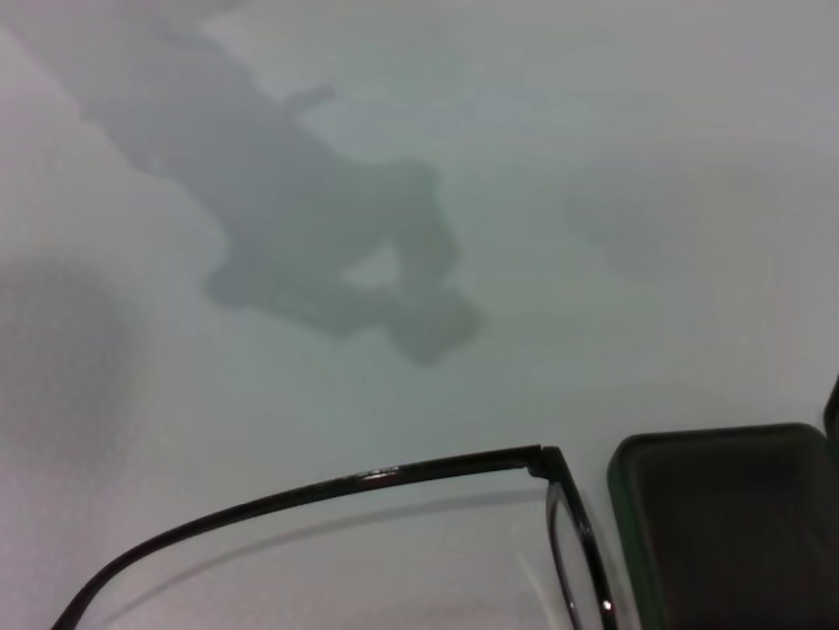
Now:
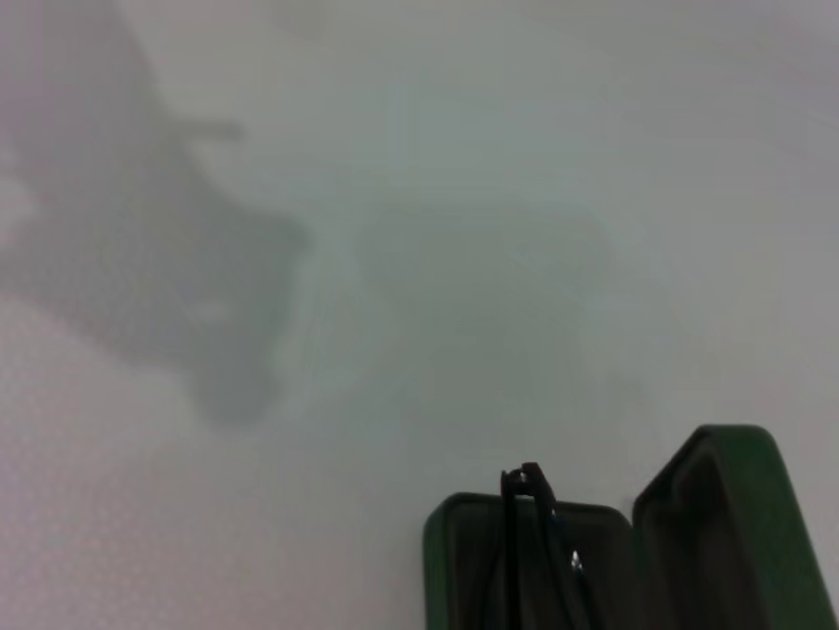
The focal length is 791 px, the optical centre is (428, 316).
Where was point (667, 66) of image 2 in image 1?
out of view
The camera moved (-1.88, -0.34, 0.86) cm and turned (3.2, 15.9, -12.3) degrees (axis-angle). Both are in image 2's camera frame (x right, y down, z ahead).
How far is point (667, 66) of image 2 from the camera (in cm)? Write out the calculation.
Same point in image 1: out of view, so can't triangulate
Depth by eye ≈ 40.3 cm
